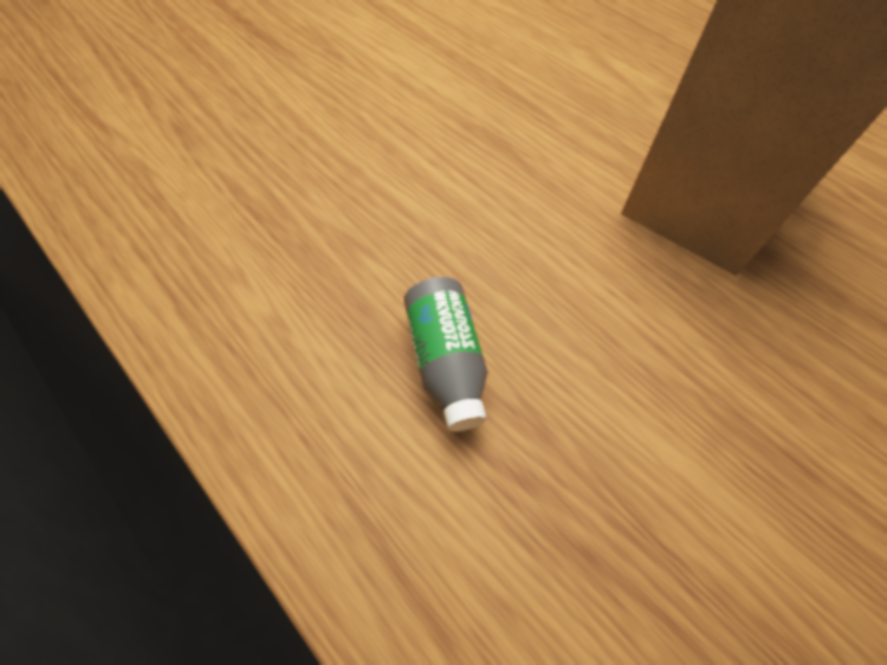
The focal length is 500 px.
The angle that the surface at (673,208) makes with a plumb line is 0°.
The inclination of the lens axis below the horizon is 62°.
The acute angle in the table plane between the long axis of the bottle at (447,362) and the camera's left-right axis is 77°.
